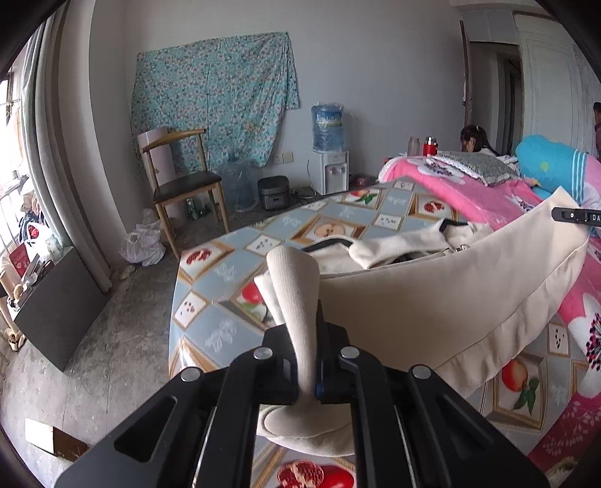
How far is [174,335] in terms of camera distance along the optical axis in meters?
0.33

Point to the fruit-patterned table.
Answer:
(210, 263)

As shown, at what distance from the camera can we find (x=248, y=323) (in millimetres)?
323

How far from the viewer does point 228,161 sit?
161.9 cm

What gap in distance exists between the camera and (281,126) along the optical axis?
170.0 centimetres

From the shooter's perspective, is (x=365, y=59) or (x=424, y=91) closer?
(x=365, y=59)

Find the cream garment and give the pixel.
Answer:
[450,293]

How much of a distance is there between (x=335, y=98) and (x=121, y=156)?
175.1 cm

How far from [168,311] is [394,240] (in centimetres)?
103.5

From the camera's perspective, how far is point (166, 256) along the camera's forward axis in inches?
52.85

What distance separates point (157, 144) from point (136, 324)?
1.06 metres

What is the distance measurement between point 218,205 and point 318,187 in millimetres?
867

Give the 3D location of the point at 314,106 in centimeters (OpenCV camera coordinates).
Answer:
(11.3, -115.1, 155.5)

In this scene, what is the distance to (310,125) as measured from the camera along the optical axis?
5.755 feet

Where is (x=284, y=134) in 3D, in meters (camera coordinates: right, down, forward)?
(-0.138, -0.991, 1.745)

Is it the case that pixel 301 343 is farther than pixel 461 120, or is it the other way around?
pixel 461 120

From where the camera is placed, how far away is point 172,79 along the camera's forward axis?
1.19 meters

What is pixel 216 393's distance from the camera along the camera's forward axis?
0.211 feet

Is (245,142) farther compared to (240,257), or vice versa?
(245,142)
